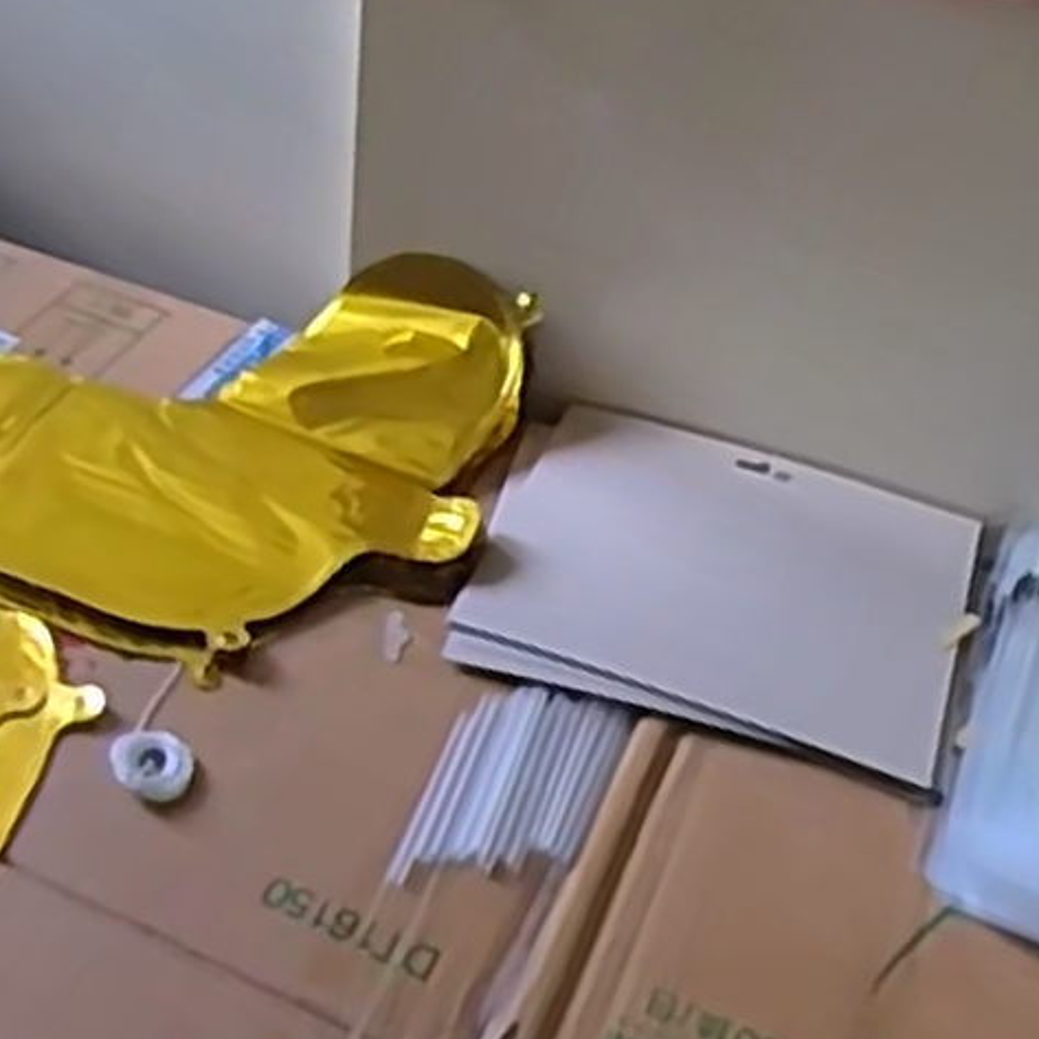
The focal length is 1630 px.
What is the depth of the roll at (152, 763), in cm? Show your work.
Opposite edges: (109, 767), (197, 767)
Real size ≈ 3.2 cm
Size in pixels = 197 - 109 = 88 px
Distance = focal length × real size / size in pixels = 1630 × 3.2 / 88 = 59.3 cm
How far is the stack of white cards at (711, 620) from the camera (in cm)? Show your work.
Opposite edges: (487, 525), (954, 654)
Real size ≈ 20.5 cm
Size in pixels = √((954 - 487)² + (654 - 525)²) = 484 px
Distance = focal length × real size / size in pixels = 1630 × 20.5 / 484 = 69.0 cm
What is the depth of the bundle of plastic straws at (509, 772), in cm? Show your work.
Opposite edges: (387, 880), (630, 714)
Real size ≈ 11.0 cm
Size in pixels = √((630 - 387)² + (880 - 714)²) = 294 px
Distance = focal length × real size / size in pixels = 1630 × 11.0 / 294 = 61.0 cm
